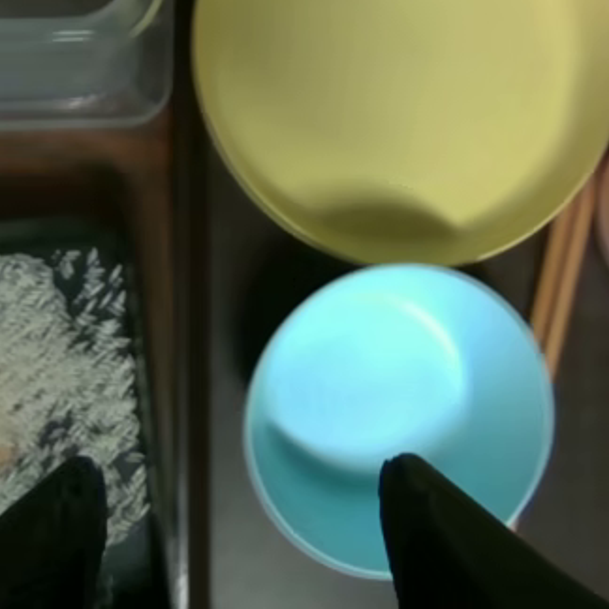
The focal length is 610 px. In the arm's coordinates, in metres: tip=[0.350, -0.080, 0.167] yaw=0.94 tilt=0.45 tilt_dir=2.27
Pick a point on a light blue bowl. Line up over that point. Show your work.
Light blue bowl: pixel (403, 371)
Spot straight below the gripper: (189, 342)
Gap right in the image ~ 0.096 m
Gap up in the image ~ -0.013 m
Image right, in the arm's axes = (cos(yaw), sin(yaw)) = (cos(0.94), sin(0.94)) = (0.590, 0.808)
Image up, in the arm's axes = (-sin(yaw), cos(yaw)) = (-0.808, 0.590)
Move = gap right * image right + gap up * image up = 0.096 * (0.590, 0.808) + (-0.013) * (-0.808, 0.590) = (0.067, 0.070) m
New position = tip + move = (0.350, -0.080) + (0.067, 0.070) = (0.417, -0.010) m
Length of the move = sqrt(0.067**2 + 0.070**2) = 0.097 m
Already lined up (within 0.02 m)? 0.097 >= 0.02, so no
